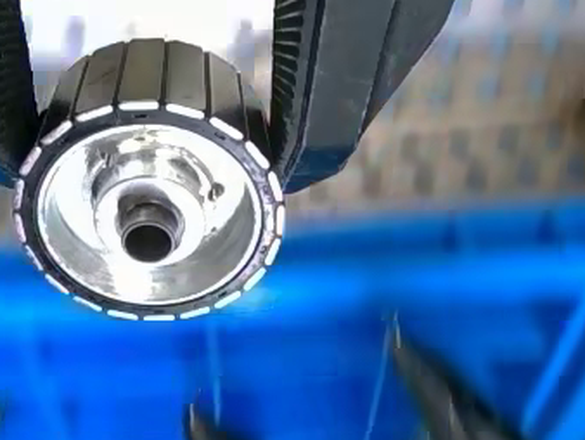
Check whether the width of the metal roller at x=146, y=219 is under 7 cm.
Yes

